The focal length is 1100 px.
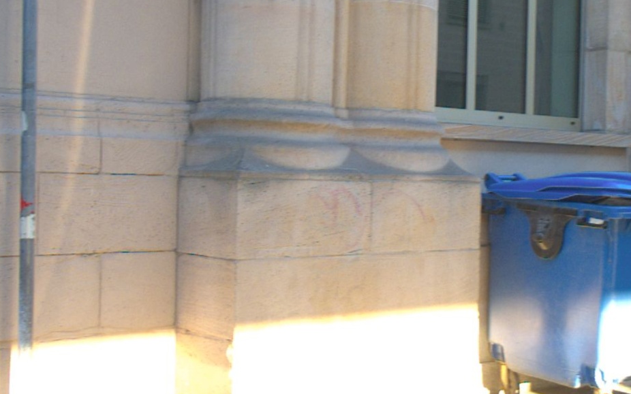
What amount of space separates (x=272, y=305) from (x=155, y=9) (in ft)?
4.82

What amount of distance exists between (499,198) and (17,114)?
2861 millimetres

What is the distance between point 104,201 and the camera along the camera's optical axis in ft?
16.7

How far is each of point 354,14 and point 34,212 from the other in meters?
1.93

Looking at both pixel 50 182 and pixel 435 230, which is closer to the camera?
pixel 50 182

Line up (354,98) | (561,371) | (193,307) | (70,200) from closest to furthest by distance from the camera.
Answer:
(70,200) → (193,307) → (354,98) → (561,371)

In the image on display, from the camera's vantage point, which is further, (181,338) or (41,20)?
(181,338)

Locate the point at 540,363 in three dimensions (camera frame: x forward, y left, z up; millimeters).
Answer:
(6203, -1277, -908)

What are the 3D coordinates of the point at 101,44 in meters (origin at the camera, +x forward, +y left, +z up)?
(5.17, 0.98, 0.67)

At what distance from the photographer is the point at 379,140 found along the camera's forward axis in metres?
5.62

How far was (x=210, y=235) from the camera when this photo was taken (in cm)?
518

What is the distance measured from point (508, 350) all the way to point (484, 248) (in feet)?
2.80

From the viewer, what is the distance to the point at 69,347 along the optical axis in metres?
4.98

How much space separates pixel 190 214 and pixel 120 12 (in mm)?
964

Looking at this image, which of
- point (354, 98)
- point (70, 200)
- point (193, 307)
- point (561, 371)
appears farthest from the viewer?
point (561, 371)

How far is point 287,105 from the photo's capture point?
17.1 feet

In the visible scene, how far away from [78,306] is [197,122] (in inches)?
39.6

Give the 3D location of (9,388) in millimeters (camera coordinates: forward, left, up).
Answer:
(4823, 1296, -777)

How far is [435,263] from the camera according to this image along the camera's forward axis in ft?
18.7

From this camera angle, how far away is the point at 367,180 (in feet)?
17.8

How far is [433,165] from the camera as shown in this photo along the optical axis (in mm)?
5706

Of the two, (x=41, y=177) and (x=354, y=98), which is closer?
(x=41, y=177)

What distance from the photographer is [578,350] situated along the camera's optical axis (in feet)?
19.8
